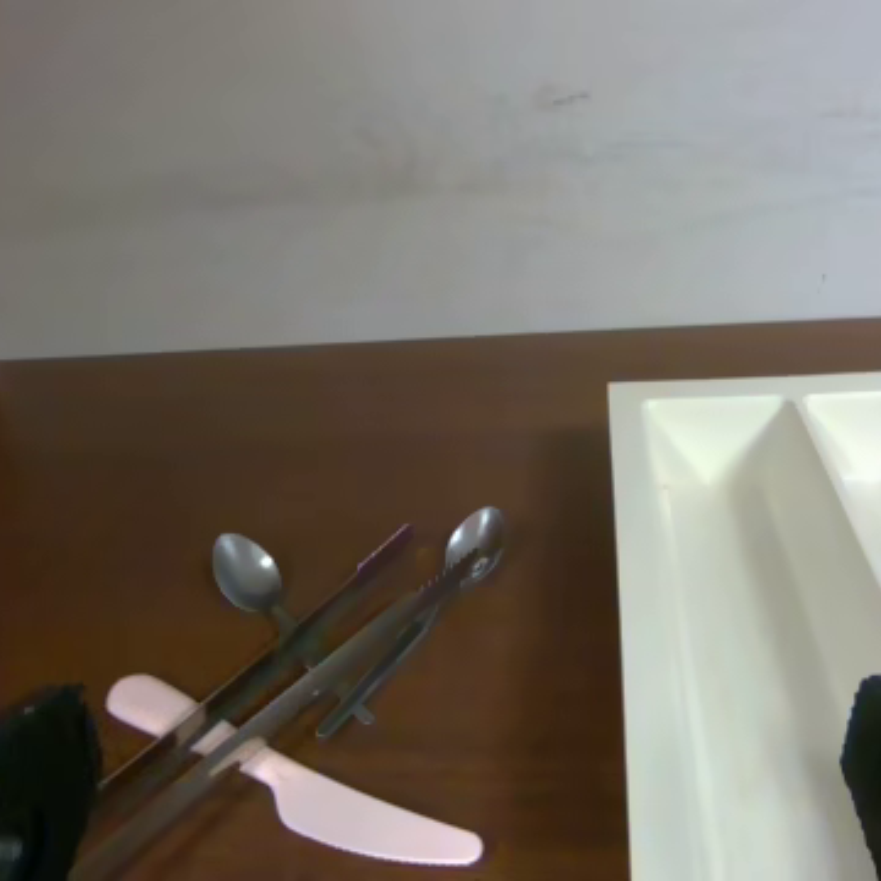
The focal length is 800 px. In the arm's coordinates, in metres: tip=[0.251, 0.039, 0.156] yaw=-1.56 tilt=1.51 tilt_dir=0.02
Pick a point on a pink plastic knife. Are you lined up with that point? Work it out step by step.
Pink plastic knife: at (334, 818)
Where the gripper would land if lowered straight down: below the picture
Offset right in the picture ≈ -0.066 m
Offset up in the picture ≈ 0.105 m
Picture right, in the arm's axes = (cos(yaw), sin(yaw)) = (cos(-1.56), sin(-1.56)) = (0.011, -1.000)
Picture up, in the arm's axes = (-sin(yaw), cos(yaw)) = (1.000, 0.011)
Move = offset right * picture right + offset up * picture up = -0.066 * (0.011, -1.000) + 0.105 * (1.000, 0.011) = (0.104, 0.067) m
New position = tip + move = (0.251, 0.039) + (0.104, 0.067) = (0.355, 0.106) m
Distance to move = sqrt(0.104^2 + 0.067^2) = 0.124 m
Lined up (within 0.02 m)? 0.124 >= 0.02, so no
